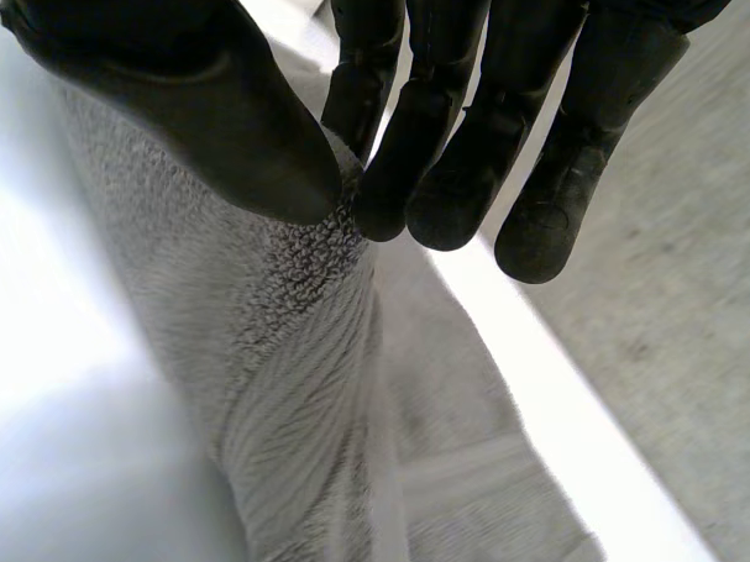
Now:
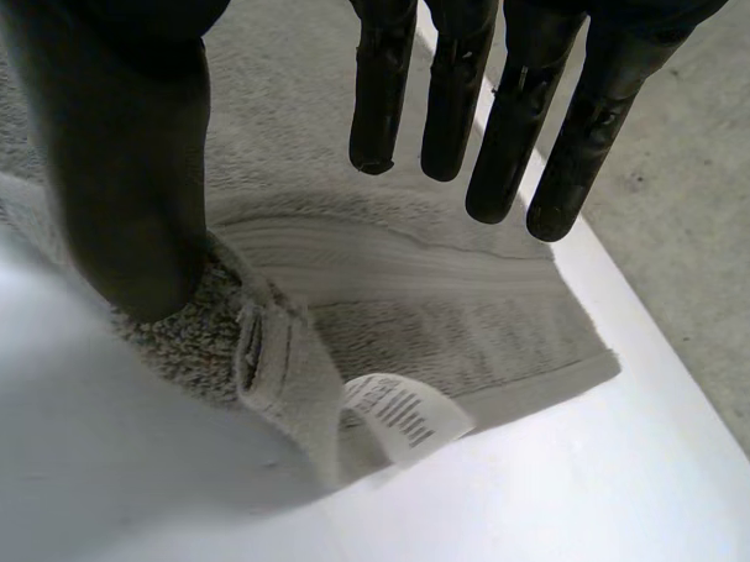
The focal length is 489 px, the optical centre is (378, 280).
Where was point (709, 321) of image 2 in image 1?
[735, 507]
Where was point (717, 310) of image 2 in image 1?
[742, 495]
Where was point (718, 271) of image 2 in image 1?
[737, 451]
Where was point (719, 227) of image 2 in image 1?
[732, 404]
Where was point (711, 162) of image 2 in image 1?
[714, 336]
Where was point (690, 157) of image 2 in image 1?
[692, 330]
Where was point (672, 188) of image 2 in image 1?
[678, 360]
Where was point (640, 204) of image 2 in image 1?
[646, 374]
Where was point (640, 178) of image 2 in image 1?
[644, 347]
